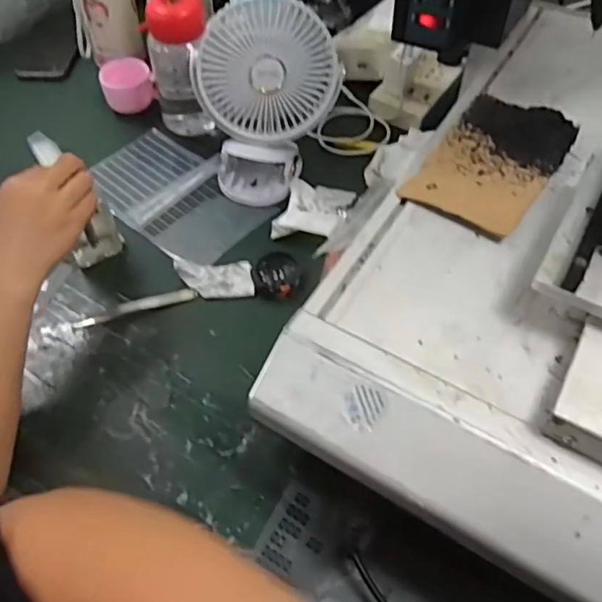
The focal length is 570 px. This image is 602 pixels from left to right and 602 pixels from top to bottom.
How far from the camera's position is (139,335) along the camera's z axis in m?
0.57

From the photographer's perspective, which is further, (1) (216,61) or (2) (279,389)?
(1) (216,61)

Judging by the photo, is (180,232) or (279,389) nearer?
(279,389)

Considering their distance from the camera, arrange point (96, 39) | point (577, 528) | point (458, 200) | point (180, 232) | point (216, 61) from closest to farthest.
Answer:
point (577, 528), point (458, 200), point (216, 61), point (180, 232), point (96, 39)

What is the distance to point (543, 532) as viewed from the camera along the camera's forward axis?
0.34m

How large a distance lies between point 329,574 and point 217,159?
47.3 cm

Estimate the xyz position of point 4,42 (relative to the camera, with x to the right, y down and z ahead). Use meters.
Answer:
(-0.472, -0.411, 0.870)

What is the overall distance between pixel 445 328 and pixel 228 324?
247 mm

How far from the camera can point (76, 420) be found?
0.52 meters

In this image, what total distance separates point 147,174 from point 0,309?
0.30 m

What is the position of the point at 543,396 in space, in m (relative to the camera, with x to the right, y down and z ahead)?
(0.150, 0.059, 0.366)

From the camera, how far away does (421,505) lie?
35.4 centimetres

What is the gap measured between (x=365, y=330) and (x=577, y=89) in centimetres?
35.8

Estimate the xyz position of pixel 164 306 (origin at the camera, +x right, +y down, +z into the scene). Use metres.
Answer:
(-0.142, 0.005, 0.584)

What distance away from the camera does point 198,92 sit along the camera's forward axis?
0.61 metres

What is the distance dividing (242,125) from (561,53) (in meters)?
0.35

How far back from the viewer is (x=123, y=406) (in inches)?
20.45

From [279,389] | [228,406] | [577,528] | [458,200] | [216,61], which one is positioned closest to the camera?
[577,528]

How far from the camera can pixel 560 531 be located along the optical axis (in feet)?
1.09

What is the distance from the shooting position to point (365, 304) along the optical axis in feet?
1.34

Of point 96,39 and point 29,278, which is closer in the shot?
point 29,278

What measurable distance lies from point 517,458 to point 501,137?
29.1 cm

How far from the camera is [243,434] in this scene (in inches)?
19.88
